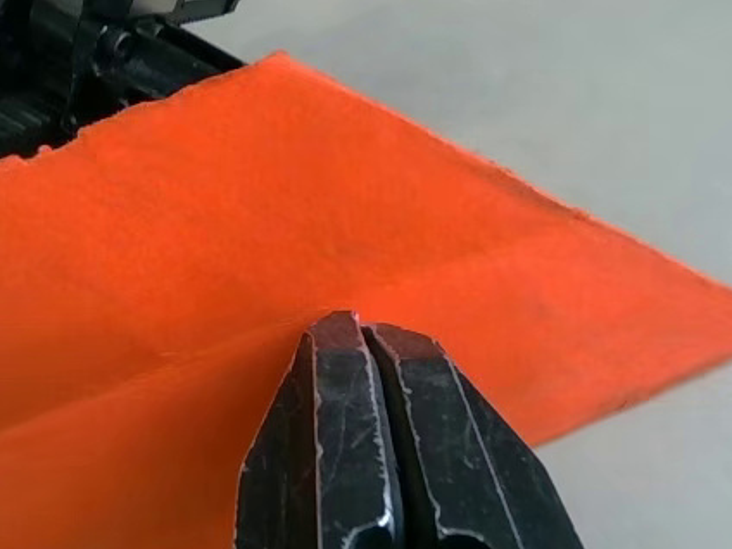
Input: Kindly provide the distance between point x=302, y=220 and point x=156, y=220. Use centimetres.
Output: 2.5 cm
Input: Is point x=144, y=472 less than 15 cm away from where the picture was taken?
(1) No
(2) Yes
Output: (2) Yes
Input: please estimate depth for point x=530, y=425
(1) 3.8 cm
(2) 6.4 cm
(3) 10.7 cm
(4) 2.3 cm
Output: (3) 10.7 cm
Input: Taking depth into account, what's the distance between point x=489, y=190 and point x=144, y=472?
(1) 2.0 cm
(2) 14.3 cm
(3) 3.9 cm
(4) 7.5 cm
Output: (4) 7.5 cm
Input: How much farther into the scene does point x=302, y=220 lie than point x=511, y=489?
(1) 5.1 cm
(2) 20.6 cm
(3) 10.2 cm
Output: (1) 5.1 cm
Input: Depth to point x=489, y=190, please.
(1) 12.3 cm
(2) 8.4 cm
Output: (1) 12.3 cm
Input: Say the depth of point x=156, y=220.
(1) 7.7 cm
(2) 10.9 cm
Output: (2) 10.9 cm
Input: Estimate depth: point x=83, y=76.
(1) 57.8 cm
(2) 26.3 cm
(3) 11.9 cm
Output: (3) 11.9 cm
